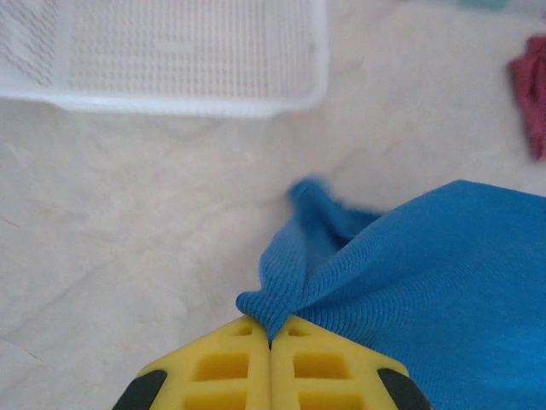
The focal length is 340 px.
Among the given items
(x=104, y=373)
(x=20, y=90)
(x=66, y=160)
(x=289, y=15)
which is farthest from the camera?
(x=289, y=15)

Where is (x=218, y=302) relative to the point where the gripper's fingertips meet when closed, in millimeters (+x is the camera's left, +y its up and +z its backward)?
(60, -82, -312)

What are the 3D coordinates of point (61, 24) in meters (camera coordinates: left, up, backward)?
(0.261, 0.230, -0.419)

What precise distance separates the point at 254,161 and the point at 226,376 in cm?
38.6

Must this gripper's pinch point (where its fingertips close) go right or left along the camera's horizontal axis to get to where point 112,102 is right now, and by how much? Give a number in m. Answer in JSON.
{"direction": "left", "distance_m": 0.151}

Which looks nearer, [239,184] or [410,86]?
[239,184]

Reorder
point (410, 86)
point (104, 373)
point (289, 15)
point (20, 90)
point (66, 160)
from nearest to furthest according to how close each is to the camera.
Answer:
point (20, 90) < point (104, 373) < point (66, 160) < point (289, 15) < point (410, 86)

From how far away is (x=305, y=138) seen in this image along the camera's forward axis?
0.466 m

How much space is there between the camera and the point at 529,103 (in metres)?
0.525

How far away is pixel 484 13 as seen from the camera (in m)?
0.572

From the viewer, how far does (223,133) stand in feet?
1.460

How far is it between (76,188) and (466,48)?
62.8cm

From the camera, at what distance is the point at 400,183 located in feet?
1.577

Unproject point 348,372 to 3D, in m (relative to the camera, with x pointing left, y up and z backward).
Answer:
(-0.016, -0.032, -0.065)

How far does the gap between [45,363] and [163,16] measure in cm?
45.0

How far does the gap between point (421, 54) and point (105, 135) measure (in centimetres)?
48.8

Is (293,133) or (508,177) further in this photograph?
(508,177)

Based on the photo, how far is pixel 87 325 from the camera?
374 mm

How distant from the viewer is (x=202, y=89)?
0.446 metres

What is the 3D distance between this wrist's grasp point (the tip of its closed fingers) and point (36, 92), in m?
0.339

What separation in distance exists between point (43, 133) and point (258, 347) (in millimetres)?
444

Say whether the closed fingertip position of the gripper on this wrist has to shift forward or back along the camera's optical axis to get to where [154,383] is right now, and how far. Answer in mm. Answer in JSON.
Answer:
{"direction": "back", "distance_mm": 34}

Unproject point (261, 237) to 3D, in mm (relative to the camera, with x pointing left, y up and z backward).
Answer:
(8, -40, -429)

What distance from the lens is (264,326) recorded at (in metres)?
0.081

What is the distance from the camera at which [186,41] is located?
1.484 feet

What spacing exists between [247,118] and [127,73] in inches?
6.48
